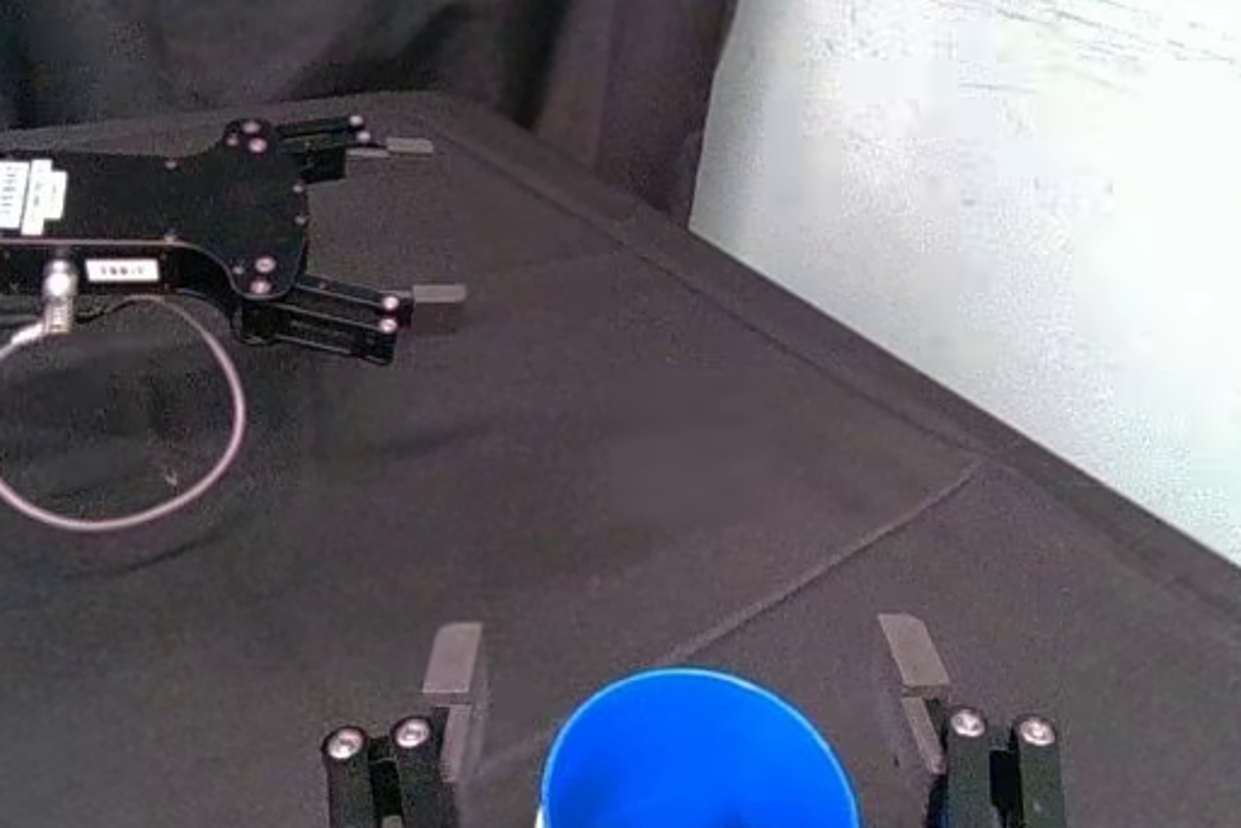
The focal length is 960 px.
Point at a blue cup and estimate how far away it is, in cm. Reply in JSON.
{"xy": [676, 756], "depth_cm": 22.3}
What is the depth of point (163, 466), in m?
0.389
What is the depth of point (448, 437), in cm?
42.7
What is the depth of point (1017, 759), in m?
0.147
